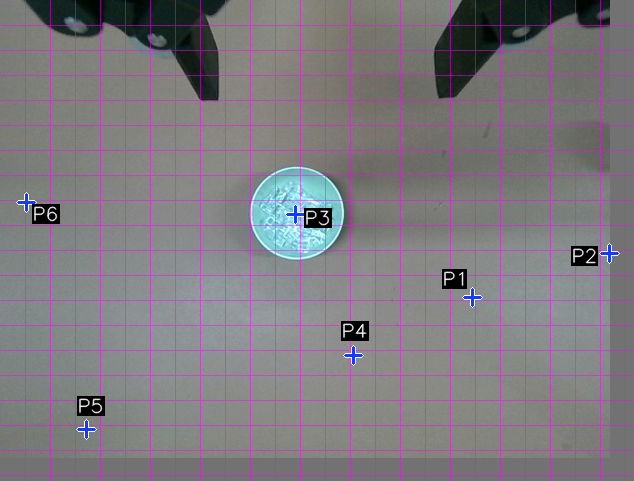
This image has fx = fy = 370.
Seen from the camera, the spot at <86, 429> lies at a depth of 536 mm.
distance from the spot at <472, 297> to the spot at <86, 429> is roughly 610 mm
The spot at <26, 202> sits 578 mm from the camera.
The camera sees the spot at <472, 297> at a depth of 567 mm.
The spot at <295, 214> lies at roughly 558 mm from the camera.
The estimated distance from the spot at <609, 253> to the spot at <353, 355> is 438 mm.
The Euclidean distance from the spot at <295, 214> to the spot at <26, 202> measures 428 mm.
